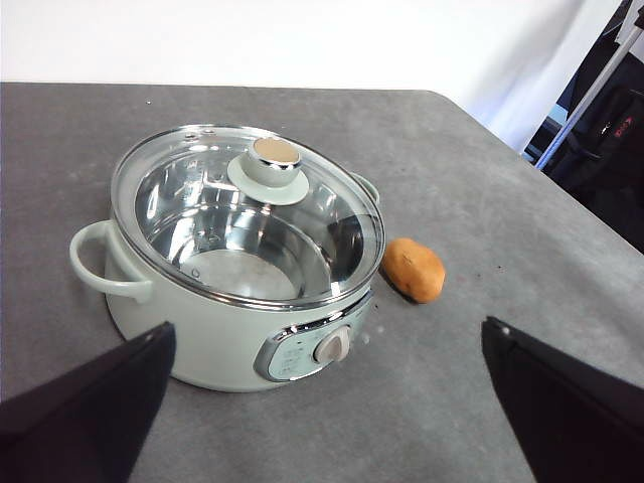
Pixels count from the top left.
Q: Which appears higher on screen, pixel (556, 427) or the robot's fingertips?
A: the robot's fingertips
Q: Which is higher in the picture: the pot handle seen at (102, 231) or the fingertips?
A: the pot handle seen at (102, 231)
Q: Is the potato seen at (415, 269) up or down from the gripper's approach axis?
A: down
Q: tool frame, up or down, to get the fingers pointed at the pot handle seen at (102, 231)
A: down
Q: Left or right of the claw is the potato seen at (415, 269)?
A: right
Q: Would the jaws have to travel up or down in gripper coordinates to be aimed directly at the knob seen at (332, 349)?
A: down
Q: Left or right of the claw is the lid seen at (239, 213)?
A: left
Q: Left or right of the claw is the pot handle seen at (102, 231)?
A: left
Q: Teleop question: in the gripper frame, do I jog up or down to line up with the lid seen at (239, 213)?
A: down
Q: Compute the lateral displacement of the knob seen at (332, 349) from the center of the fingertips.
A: 0.3 cm to the right
